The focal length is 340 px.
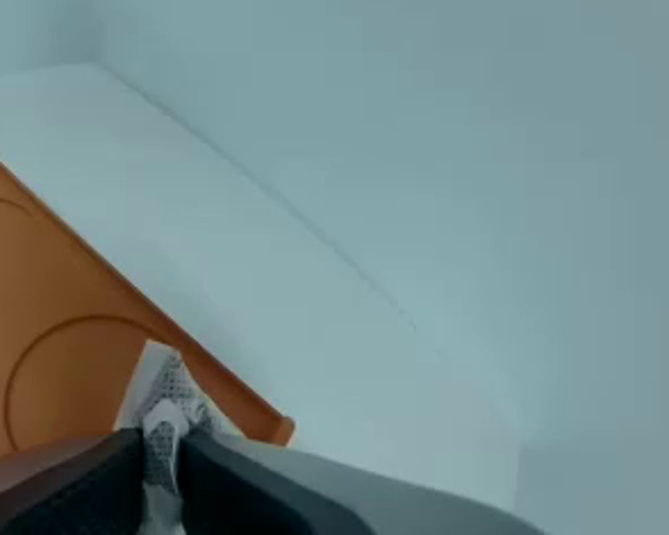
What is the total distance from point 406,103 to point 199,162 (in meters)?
0.226

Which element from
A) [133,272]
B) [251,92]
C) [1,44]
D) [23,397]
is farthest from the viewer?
[1,44]

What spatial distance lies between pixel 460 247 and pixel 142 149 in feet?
1.142

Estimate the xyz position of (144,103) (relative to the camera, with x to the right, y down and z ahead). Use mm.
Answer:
(-233, -224, 379)

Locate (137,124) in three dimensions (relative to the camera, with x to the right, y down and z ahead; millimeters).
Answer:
(-220, -177, 343)

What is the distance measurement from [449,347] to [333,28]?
1.169ft

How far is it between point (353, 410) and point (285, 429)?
0.527 ft

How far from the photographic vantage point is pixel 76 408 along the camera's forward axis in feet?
0.335

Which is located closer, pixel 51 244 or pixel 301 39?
pixel 51 244

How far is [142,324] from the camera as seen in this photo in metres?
0.138

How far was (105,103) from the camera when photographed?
33.3cm

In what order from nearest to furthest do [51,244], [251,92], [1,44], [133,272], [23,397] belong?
1. [23,397]
2. [51,244]
3. [133,272]
4. [251,92]
5. [1,44]

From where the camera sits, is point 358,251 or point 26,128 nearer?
point 26,128

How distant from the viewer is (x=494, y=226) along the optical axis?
350 mm

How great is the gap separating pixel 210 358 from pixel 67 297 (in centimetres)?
7.4

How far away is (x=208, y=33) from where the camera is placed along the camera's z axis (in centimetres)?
33.7

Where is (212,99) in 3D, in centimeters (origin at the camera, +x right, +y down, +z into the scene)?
(-13.3, -20.7, 37.5)

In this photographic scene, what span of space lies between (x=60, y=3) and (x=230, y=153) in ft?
1.373

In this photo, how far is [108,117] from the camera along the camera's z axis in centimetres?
31.9

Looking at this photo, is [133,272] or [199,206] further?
[199,206]

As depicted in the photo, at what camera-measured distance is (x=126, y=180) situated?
0.280 metres

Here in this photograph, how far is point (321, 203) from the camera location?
0.398 metres

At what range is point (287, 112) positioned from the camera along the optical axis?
1.186 ft
